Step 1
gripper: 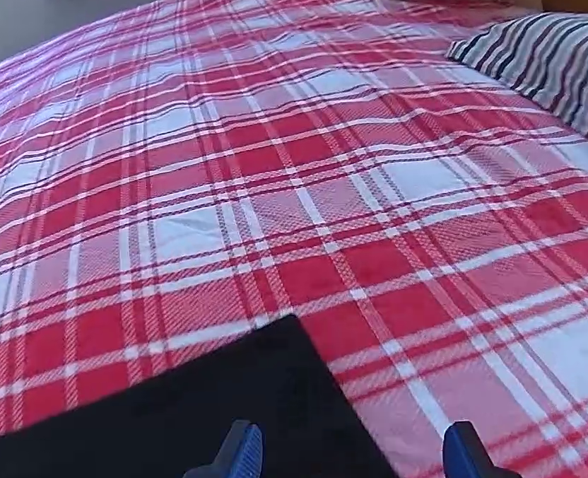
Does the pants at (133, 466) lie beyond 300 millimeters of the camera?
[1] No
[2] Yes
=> 1
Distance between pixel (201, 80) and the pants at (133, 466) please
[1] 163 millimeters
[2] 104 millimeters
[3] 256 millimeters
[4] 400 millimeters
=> 4
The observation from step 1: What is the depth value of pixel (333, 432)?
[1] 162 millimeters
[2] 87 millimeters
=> 1
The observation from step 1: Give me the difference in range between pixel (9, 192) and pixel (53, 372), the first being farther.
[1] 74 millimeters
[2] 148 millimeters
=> 2
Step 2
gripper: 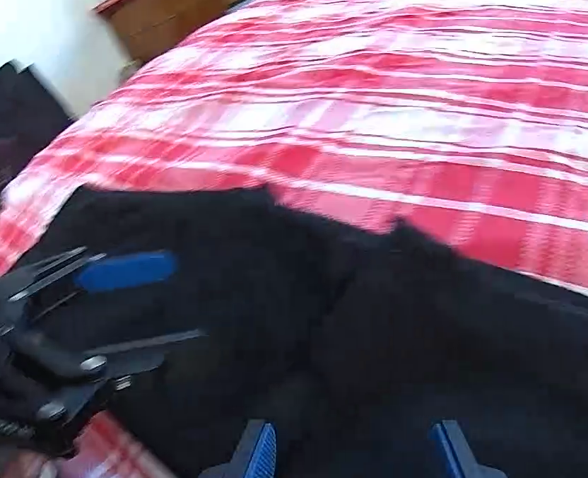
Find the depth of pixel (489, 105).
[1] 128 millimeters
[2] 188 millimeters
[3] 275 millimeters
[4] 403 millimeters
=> 3
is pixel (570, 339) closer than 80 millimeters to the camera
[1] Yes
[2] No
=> 2
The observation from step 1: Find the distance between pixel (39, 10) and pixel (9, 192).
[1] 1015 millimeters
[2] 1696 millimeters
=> 2
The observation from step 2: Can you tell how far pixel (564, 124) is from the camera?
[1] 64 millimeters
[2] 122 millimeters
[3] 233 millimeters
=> 3
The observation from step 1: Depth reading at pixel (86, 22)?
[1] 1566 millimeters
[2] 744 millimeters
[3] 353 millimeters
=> 1
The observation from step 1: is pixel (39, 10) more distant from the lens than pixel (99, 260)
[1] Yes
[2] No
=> 1
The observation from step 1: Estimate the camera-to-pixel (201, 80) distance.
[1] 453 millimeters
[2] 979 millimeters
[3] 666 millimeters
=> 1
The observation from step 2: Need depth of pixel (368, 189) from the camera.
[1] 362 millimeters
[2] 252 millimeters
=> 2
